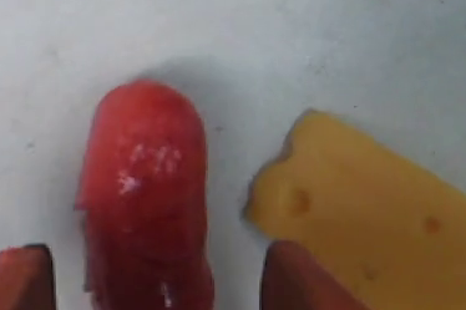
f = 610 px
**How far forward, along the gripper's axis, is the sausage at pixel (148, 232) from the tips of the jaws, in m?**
about 0.008 m

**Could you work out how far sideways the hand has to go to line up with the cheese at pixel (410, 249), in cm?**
right: 5.3 cm

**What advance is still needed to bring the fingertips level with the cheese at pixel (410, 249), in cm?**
about 1.3 cm

